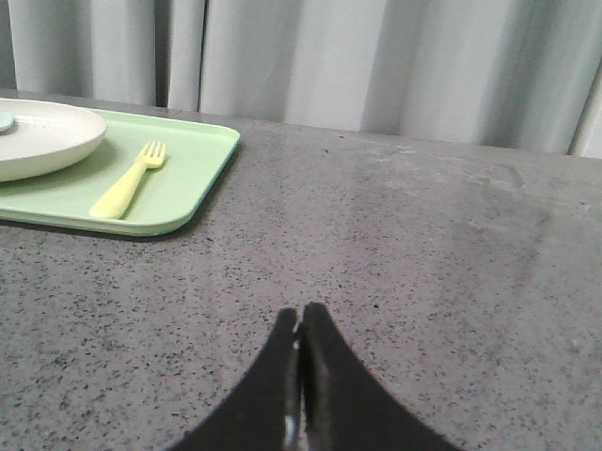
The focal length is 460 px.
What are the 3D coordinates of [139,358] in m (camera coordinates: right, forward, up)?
(-0.074, 0.217, -0.067)

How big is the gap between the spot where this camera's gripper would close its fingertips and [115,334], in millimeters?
149

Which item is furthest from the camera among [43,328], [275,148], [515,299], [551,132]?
[551,132]

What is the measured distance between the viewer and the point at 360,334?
0.250m

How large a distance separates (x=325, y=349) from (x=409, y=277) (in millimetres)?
229

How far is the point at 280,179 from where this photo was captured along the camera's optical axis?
445mm

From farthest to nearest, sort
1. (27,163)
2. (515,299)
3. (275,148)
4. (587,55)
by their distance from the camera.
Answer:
1. (587,55)
2. (275,148)
3. (27,163)
4. (515,299)

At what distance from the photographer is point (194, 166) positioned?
44.6cm

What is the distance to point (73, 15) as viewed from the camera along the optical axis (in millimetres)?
610

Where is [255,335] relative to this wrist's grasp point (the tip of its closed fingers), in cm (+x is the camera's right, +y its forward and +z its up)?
(-2.5, 12.3, -3.1)

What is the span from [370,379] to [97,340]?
0.185 m

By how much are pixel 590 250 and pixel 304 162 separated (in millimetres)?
275

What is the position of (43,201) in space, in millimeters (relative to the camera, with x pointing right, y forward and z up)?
(-190, 349, 10)

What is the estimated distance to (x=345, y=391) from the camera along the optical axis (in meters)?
0.076

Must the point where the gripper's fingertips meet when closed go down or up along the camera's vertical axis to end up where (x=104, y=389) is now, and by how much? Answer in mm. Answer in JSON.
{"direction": "down", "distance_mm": 43}

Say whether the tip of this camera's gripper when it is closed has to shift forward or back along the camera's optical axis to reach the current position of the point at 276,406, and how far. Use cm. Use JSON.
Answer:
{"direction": "back", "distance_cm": 4.5}

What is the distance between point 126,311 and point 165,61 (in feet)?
1.556

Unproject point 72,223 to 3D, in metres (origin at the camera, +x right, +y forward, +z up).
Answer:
(-0.150, 0.310, -0.006)

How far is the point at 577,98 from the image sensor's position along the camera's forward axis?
607mm

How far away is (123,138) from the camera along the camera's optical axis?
0.503 m

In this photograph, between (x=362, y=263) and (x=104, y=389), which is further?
(x=362, y=263)

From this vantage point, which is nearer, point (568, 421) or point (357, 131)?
point (568, 421)

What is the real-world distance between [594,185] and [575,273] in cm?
24.8

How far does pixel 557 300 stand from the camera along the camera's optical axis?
0.303 meters

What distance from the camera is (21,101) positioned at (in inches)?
20.03

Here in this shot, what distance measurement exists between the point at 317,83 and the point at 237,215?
1.034ft
